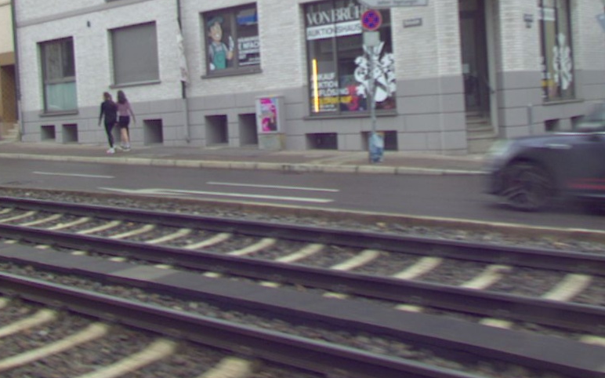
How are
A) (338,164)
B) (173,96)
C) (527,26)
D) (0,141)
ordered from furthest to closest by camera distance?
(0,141), (173,96), (527,26), (338,164)

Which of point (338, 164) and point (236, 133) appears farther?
point (236, 133)

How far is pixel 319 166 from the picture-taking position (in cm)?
1647

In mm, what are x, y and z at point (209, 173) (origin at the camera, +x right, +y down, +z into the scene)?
(-2056, -323, 17142)

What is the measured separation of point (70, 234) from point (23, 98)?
63.7 feet

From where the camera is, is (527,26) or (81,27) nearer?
(527,26)

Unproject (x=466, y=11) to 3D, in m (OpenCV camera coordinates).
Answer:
(3.86, -4.07, 18.33)

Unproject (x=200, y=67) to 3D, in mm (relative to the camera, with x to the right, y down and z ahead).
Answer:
(-2901, -3321, 21804)

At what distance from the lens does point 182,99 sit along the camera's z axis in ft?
73.6

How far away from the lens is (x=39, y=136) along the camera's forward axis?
27.2m

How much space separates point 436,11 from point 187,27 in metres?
8.00

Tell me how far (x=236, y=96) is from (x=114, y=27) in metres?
5.63

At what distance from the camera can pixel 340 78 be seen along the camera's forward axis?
62.9 ft

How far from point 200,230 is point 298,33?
1119 centimetres

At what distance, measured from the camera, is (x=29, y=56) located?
88.7 ft

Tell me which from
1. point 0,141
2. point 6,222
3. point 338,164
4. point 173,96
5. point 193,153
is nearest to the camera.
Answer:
point 6,222

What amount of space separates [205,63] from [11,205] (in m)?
10.8

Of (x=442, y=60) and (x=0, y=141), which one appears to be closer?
(x=442, y=60)

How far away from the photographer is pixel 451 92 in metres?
17.1

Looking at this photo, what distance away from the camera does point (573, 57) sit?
20374 mm

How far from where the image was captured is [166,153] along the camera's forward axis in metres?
21.5

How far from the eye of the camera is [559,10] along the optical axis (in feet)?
64.9

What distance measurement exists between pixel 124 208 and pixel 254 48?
34.5 feet
